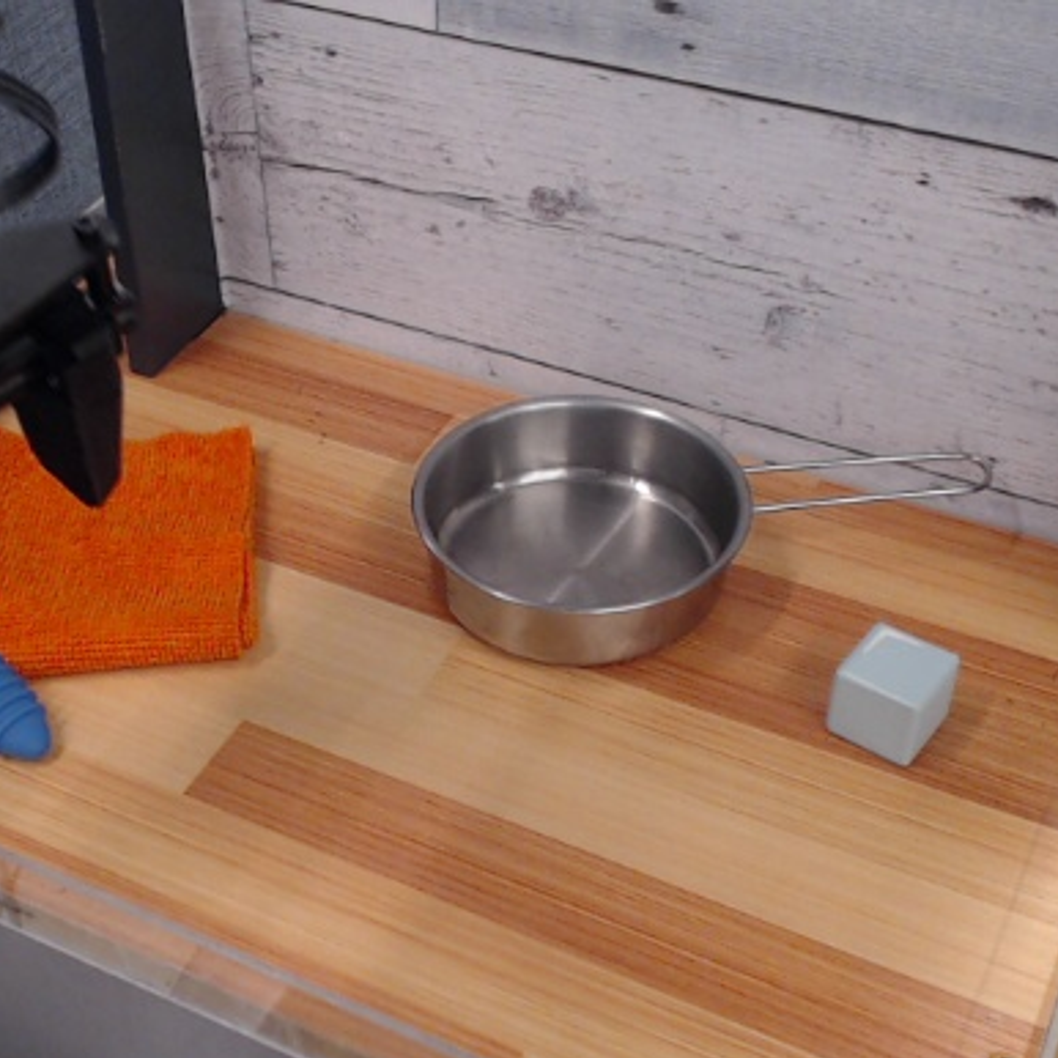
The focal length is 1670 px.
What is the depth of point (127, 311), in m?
0.385
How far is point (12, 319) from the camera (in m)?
0.353
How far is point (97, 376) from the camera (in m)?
0.377
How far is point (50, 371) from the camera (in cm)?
37.2
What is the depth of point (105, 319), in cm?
37.2
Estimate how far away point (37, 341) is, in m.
0.373
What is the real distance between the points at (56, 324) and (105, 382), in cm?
1.7
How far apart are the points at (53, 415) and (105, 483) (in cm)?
2.1
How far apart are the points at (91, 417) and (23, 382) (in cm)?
1.8
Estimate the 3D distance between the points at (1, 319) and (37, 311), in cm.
2.2
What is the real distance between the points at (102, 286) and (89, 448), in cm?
3.8
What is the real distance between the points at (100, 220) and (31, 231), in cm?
1.5
